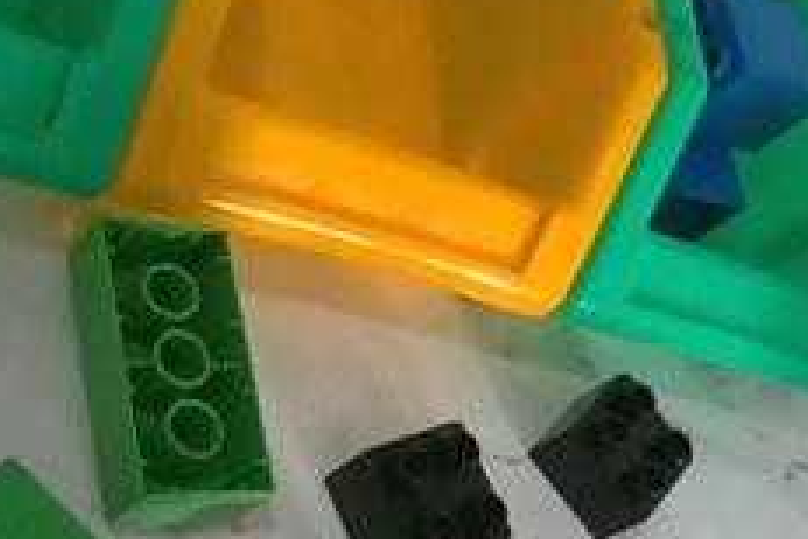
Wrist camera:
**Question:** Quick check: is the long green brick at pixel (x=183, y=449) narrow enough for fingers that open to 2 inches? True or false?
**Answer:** True.

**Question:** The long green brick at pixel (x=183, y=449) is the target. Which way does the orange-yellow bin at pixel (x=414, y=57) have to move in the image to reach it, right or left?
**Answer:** Left.

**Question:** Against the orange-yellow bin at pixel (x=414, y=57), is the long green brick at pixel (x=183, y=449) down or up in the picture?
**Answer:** Down.

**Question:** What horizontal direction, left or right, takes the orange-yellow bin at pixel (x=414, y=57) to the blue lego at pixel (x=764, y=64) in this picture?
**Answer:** Right.

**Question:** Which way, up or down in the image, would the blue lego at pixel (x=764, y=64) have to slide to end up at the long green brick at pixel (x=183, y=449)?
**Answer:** Down.

